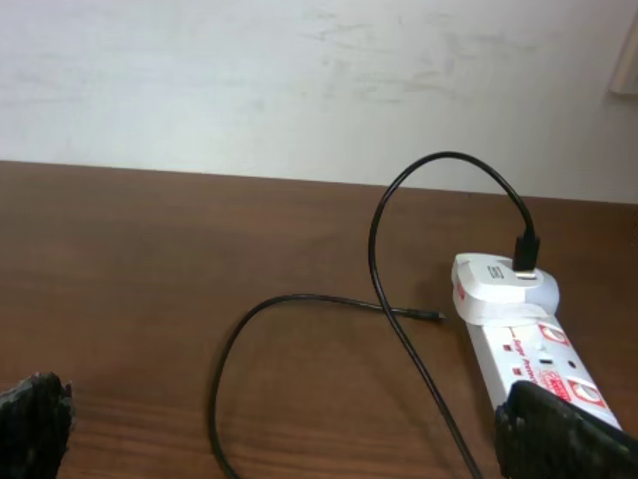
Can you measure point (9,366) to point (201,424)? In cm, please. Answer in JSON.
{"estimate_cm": 14.9}
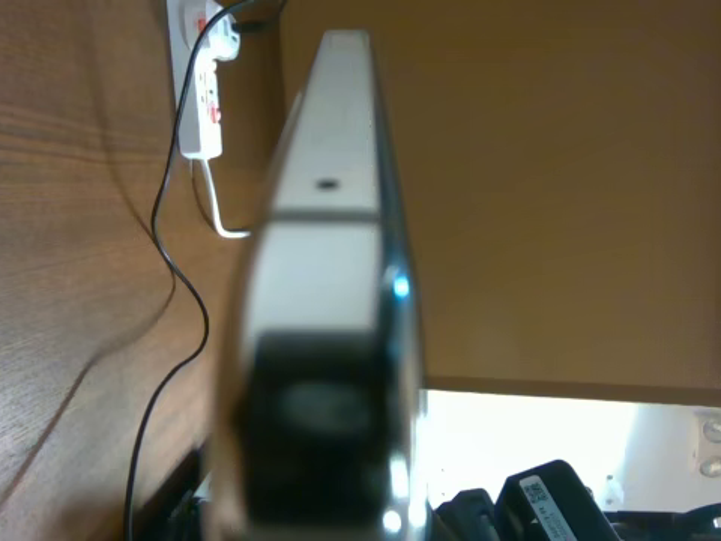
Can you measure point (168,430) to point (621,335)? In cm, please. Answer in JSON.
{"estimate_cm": 76.6}
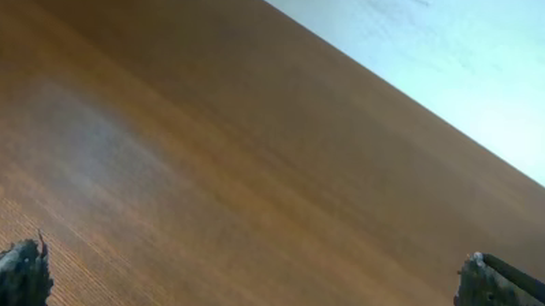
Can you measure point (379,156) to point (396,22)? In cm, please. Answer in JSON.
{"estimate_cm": 28.3}
